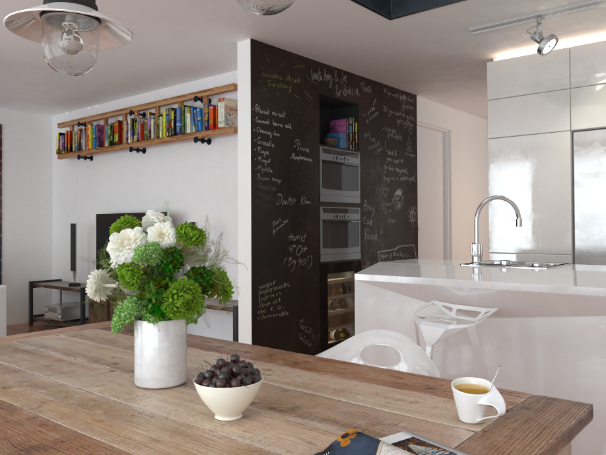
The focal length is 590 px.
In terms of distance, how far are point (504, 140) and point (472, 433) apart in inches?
151

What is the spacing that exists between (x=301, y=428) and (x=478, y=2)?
126 inches

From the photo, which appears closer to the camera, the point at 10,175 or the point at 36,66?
the point at 36,66

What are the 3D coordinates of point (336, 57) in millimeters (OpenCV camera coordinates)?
(273, -1389, 4763)

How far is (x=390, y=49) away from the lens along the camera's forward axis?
4.53m

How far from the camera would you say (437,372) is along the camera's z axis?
6.94 feet

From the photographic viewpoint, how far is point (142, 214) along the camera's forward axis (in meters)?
5.73

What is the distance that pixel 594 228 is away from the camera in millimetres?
4184

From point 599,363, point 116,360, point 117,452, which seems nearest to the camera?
point 117,452

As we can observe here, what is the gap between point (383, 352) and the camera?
3112mm

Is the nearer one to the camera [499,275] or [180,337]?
[180,337]

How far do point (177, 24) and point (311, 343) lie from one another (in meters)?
2.63

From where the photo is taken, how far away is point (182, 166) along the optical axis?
5630mm

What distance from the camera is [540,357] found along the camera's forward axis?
2.64m

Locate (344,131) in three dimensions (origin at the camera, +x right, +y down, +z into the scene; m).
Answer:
(0.38, -0.86, 5.24)

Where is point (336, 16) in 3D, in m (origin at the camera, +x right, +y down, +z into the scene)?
(0.22, -1.38, 3.81)

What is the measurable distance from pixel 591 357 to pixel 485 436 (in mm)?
1641

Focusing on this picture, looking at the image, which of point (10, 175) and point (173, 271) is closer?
point (173, 271)

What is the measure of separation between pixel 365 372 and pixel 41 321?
6040 mm

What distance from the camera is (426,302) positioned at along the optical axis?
2991mm

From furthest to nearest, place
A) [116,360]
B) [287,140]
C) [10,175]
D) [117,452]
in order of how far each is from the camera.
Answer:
[10,175] → [287,140] → [116,360] → [117,452]

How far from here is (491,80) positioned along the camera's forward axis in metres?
4.65

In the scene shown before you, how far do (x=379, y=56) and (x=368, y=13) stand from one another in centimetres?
98
